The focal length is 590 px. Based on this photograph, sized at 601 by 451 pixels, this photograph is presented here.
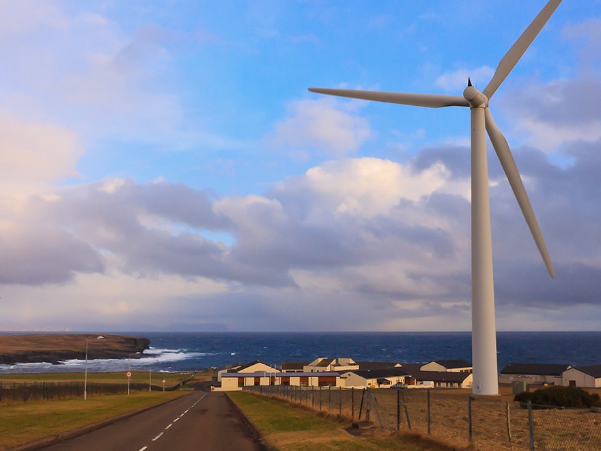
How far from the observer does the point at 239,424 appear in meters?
33.8

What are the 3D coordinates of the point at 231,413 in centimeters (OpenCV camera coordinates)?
(-515, 1409, 4459)

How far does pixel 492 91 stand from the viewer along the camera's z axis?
1186 inches

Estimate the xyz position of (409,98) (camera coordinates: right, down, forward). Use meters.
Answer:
(5.80, -6.72, 30.89)

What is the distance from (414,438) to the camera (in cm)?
2027

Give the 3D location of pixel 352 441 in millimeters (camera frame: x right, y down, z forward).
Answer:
(1932, 7976, 21928)

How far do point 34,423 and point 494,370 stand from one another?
24.8 meters

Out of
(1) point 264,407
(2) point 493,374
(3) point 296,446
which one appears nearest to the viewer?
(3) point 296,446

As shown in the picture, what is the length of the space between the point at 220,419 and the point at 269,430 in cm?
1033

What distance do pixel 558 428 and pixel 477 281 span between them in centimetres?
1116

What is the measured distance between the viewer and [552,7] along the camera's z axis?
28.3 m

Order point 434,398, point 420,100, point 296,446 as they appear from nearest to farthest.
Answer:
point 296,446, point 420,100, point 434,398

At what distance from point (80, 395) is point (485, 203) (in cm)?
6287

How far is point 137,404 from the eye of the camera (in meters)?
61.1

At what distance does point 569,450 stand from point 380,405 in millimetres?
33325

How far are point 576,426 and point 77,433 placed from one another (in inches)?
1052

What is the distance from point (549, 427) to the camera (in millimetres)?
31426

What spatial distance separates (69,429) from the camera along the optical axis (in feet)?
98.9

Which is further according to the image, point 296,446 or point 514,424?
point 514,424

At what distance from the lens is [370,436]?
23.0m

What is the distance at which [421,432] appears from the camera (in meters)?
21.0
